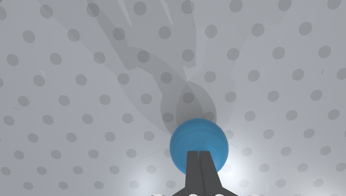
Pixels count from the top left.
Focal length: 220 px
From the viewpoint of this photo, the ball at (199, 141) is 13.5 cm away.
The camera is separated from the spot at pixel (95, 51) by 15.5 cm.
In this image, the depth of the spot at pixel (212, 20) is roughly 14.6 cm.
The camera sees the spot at pixel (123, 99) at a depth of 16.6 cm.
The distance from the camera to the spot at pixel (40, 109) is 16.9 cm.
Along the camera's viewing axis, the spot at pixel (28, 102) is 16.8 cm out.
The camera sees the spot at pixel (145, 122) at a depth of 17.1 cm.
The z-distance from the camera to the spot at pixel (313, 190) is 18.9 cm.
